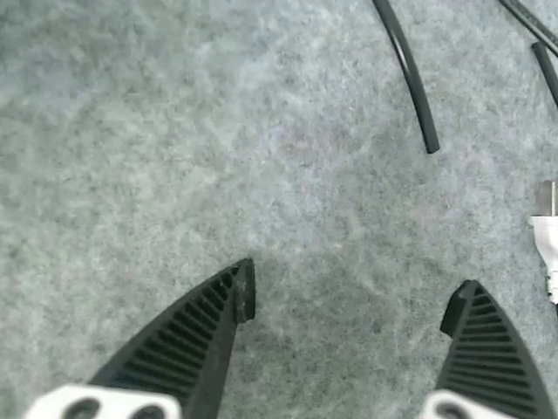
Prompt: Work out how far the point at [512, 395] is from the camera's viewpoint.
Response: approximately 8.0 centimeters

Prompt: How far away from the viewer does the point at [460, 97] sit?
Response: approximately 17.5 centimeters

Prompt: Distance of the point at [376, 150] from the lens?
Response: approximately 16.0 centimeters

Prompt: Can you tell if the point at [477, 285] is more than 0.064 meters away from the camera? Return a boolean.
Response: true

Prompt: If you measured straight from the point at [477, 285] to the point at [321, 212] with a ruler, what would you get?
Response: approximately 5.9 centimeters

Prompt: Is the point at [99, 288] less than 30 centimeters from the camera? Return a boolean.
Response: true

